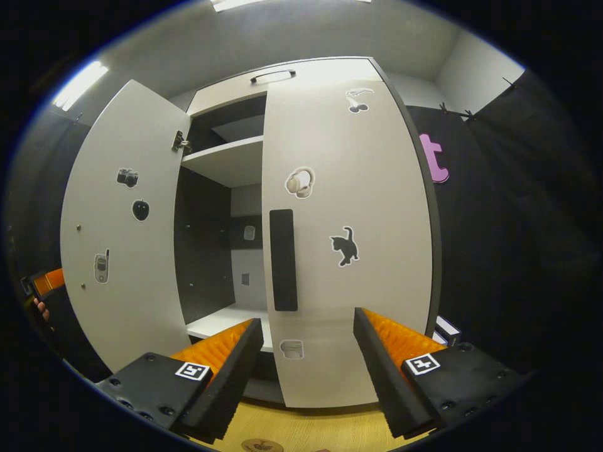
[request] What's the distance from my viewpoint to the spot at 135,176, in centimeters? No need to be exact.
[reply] 27 cm
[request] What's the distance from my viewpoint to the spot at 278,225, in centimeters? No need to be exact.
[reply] 27 cm
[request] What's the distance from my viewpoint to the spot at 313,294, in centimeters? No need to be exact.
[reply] 28 cm
